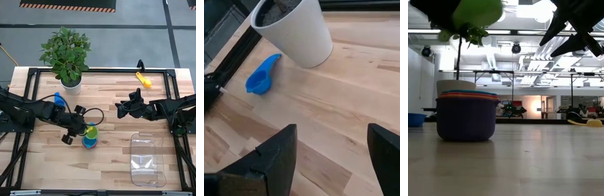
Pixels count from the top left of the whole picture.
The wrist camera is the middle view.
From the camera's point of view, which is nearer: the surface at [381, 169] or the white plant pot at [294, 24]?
surface at [381, 169]
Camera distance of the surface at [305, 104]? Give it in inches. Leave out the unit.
15.5
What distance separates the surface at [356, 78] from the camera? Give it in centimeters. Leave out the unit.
36.0
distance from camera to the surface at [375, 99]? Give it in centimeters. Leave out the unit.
32.0
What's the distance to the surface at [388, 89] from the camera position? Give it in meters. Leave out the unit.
0.316
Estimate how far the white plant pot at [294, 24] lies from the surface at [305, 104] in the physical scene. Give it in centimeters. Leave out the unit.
15.0
